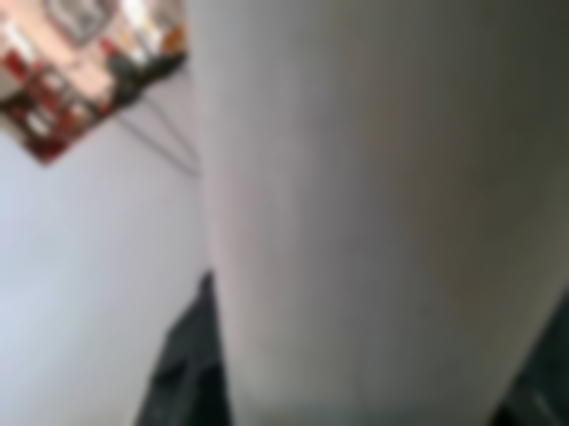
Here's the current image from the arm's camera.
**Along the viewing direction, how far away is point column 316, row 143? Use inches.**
Approx. 1.9 in

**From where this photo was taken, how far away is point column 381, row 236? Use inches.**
Approx. 2.0 in

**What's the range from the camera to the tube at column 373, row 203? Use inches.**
Approx. 1.9 in

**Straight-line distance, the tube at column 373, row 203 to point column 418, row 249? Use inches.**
Approx. 0.4 in

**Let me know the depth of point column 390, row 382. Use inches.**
Approx. 2.4 in

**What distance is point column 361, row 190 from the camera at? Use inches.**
Approx. 1.9 in

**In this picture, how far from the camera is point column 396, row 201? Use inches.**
Approx. 1.9 in

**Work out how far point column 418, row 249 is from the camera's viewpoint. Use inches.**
Approx. 2.0 in

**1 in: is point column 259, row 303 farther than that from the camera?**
Yes

